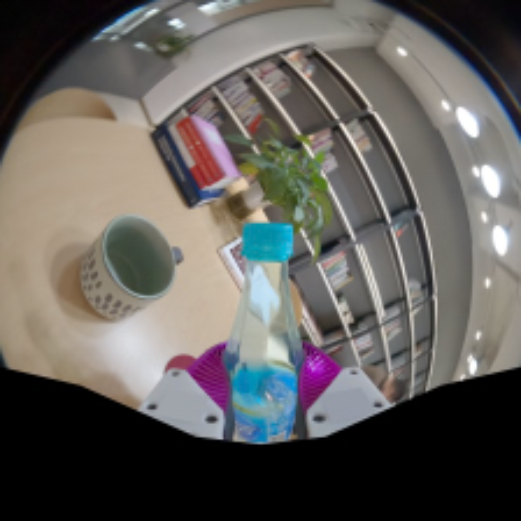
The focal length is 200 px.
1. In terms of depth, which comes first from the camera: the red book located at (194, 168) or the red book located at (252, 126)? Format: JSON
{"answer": "red book located at (194, 168)"}
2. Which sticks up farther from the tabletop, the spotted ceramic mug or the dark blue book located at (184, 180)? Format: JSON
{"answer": "spotted ceramic mug"}
